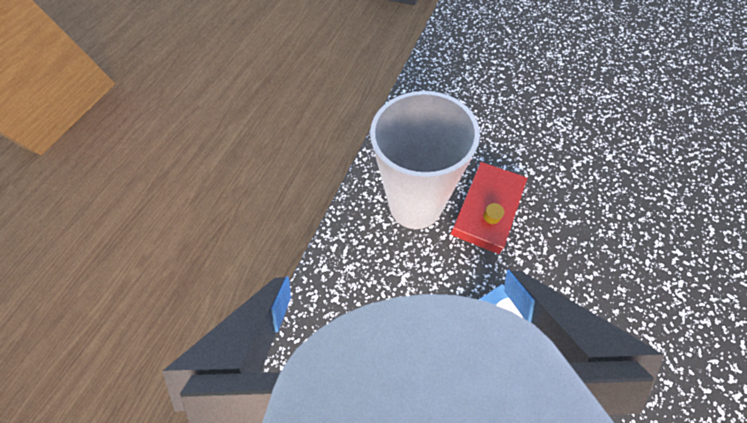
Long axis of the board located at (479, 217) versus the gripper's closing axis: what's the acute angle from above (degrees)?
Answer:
~62°.
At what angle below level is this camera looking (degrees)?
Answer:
~64°.
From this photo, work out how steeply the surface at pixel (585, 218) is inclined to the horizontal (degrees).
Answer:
~0°.
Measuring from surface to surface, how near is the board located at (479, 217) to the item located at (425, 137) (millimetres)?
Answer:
~14 millimeters.
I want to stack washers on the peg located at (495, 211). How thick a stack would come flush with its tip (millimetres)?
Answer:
~10 millimeters.
